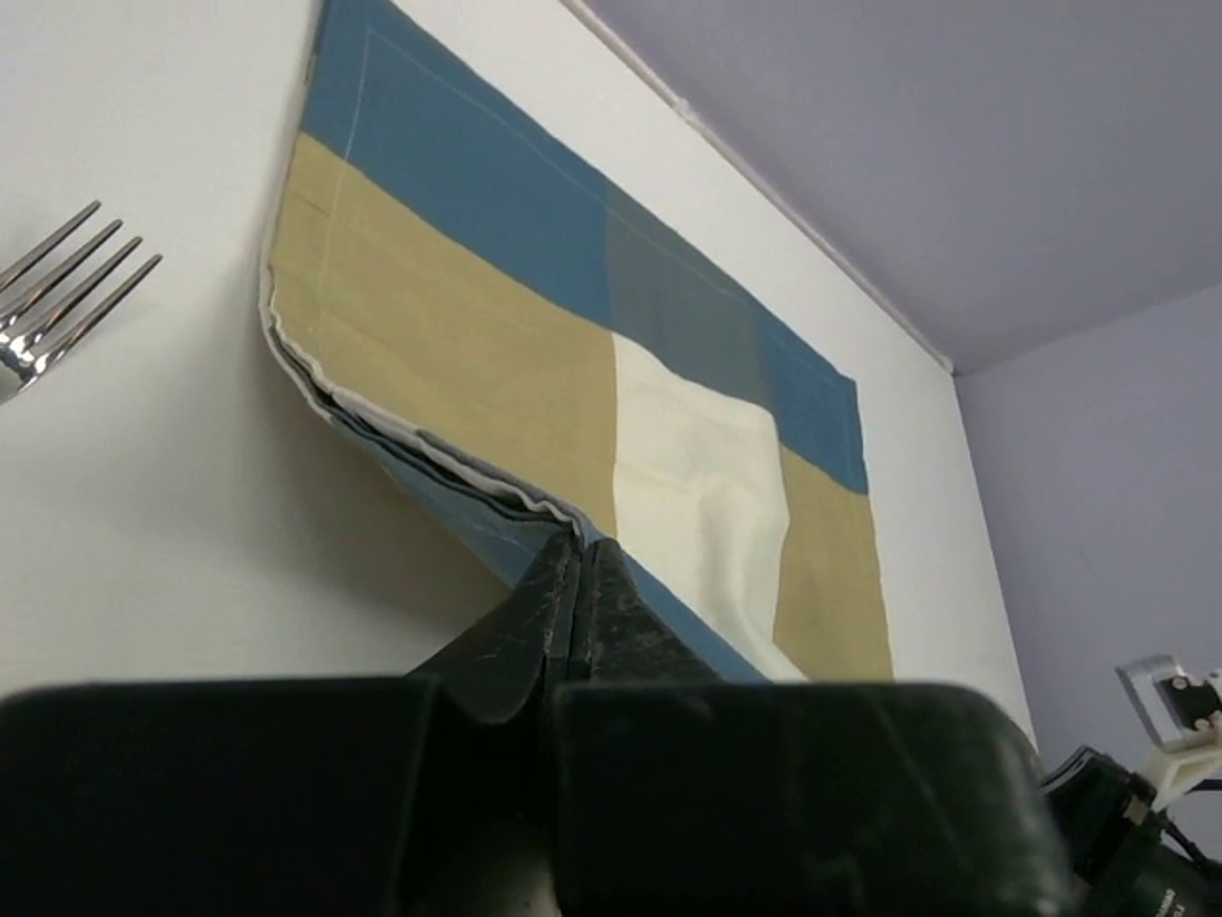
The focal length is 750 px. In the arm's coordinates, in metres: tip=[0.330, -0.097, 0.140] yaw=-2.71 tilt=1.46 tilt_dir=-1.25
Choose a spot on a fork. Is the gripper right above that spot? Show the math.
Fork: pixel (41, 329)
Going straight down, the gripper lands at: (299, 668)
Gap right in the image: about -0.093 m
Gap up in the image: about 0.076 m
Image right, in the arm's axes = (cos(yaw), sin(yaw)) = (cos(-2.71), sin(-2.71)) = (-0.908, -0.418)
Image up, in the arm's axes = (-sin(yaw), cos(yaw)) = (0.418, -0.908)
Move = gap right * image right + gap up * image up = -0.093 * (-0.908, -0.418) + 0.076 * (0.418, -0.908) = (0.116, -0.030) m
Goal = tip + move = (0.330, -0.097) + (0.116, -0.030) = (0.446, -0.127) m
Distance to move = sqrt(0.116^2 + (-0.030)^2) = 0.120 m
Lined up (within 0.02 m)? 0.120 >= 0.02, so no
